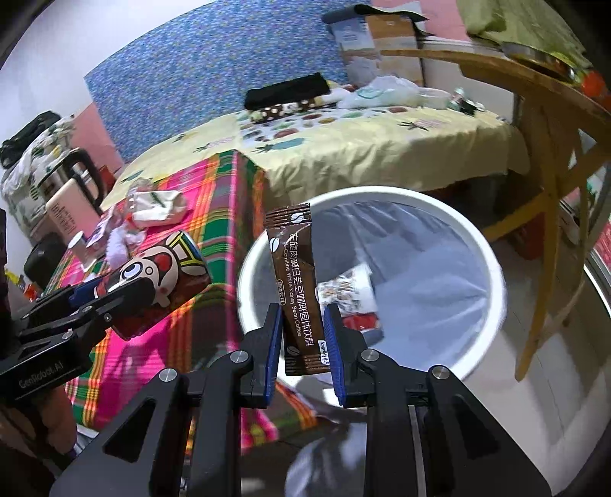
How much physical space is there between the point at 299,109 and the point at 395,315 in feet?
3.338

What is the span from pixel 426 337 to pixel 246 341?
0.705 ft

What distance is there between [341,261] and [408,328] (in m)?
0.130

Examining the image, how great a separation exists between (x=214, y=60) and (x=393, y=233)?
143.7 centimetres

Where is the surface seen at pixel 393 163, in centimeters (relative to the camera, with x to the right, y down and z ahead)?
(26.3, -25.2, 58.4)

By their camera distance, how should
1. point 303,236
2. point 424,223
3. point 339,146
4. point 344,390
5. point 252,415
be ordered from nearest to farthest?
point 344,390 < point 303,236 < point 252,415 < point 424,223 < point 339,146

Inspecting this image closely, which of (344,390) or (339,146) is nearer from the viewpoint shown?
(344,390)

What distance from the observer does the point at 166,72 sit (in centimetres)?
93.1

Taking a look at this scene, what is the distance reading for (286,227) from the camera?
0.124 metres

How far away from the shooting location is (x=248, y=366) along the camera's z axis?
72 mm

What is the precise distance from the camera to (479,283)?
166 mm

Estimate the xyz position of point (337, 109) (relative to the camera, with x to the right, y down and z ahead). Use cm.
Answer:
(17.2, -65.2, 91.0)

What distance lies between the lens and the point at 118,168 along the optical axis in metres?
1.212

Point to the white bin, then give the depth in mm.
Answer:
(493,275), 148 mm

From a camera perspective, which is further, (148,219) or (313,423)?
(148,219)

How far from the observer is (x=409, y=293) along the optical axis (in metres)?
0.279

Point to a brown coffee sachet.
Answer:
[298,291]

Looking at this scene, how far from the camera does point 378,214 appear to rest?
281 mm

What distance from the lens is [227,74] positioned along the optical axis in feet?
3.446
